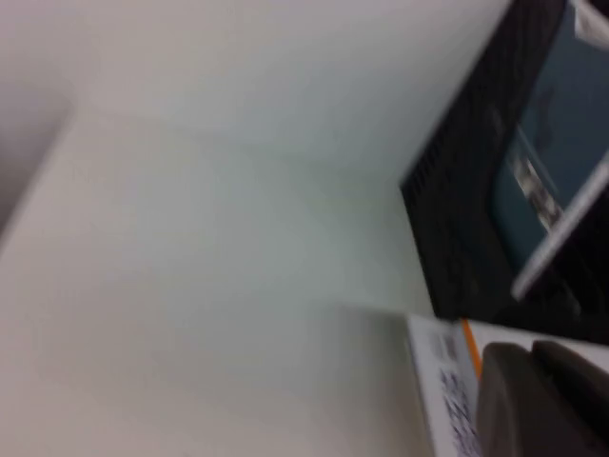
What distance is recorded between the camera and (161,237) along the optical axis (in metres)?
0.517

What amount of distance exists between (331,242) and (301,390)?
190 mm

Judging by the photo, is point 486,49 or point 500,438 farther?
point 486,49

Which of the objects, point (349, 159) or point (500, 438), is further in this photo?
point (349, 159)

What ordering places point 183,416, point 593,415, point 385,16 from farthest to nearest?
point 385,16
point 183,416
point 593,415

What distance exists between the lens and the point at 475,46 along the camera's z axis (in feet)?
1.851

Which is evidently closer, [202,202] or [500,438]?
[500,438]

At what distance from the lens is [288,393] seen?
0.432 metres

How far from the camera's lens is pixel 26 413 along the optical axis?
0.360 metres

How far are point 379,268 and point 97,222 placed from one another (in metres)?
0.271

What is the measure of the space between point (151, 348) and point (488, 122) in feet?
1.167

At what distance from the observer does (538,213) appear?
438mm

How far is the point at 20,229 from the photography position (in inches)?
18.62

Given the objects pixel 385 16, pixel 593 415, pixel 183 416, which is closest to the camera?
pixel 593 415

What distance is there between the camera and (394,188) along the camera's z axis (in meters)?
0.694

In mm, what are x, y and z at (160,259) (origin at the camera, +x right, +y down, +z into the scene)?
(-121, 20, 497)

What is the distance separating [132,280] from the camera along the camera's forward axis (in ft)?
1.540

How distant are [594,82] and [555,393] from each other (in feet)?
1.228

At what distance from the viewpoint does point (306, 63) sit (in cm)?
57.3

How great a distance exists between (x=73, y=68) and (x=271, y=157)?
0.742 feet

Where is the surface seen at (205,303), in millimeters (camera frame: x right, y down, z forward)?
(-79, 55, 475)

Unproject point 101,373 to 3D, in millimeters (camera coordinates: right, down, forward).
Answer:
(-137, 95, 397)

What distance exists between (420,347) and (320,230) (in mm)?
207
